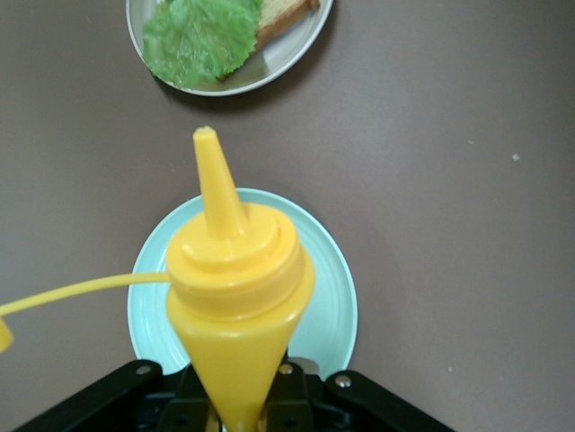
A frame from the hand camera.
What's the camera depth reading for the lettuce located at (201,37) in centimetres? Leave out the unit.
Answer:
29.6
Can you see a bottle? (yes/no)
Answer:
Yes
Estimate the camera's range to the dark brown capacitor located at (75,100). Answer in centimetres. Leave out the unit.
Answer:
No dark brown capacitor visible
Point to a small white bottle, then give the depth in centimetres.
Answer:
Not in the image
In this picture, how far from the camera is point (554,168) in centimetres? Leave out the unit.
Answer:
26.7
